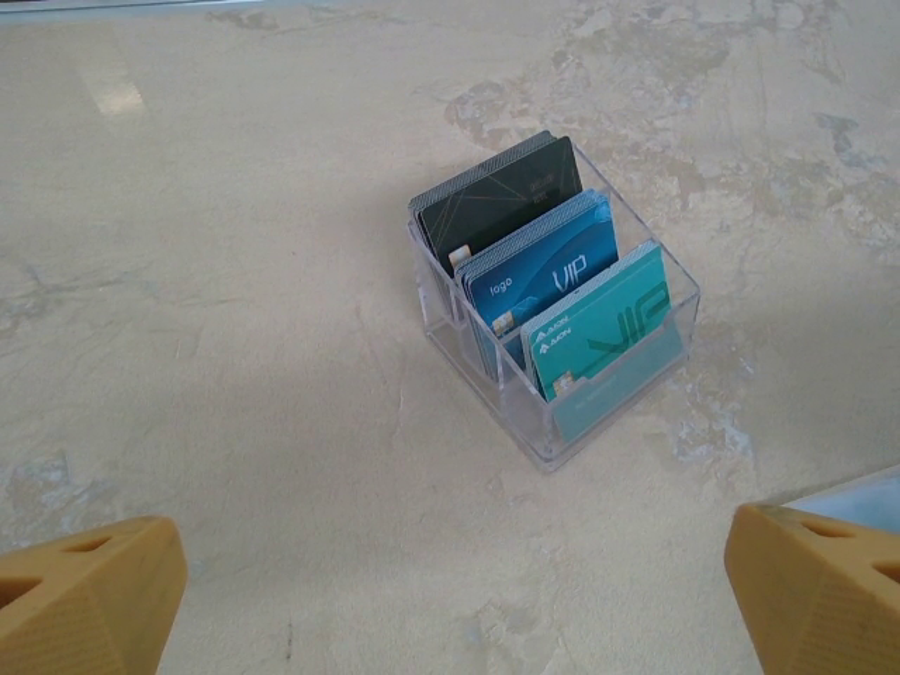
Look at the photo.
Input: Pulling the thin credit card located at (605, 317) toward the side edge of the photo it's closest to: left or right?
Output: right
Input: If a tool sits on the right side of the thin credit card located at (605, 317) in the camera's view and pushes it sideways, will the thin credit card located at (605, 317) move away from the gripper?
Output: no
